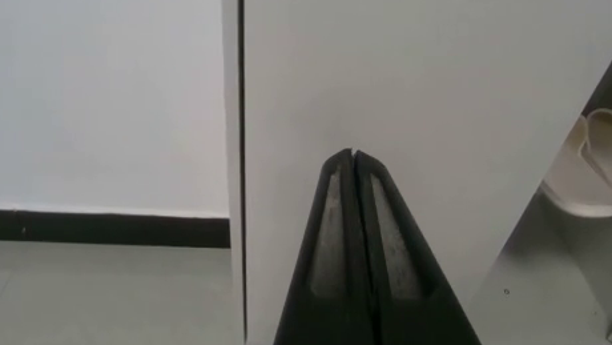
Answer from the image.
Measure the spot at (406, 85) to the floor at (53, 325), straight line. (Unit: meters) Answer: approx 0.556 meters
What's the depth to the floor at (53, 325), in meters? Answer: 0.566 meters from the camera.
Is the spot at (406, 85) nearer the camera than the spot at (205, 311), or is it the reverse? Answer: The spot at (406, 85), I think.
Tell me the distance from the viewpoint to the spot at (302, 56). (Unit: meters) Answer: It's about 0.232 meters away.
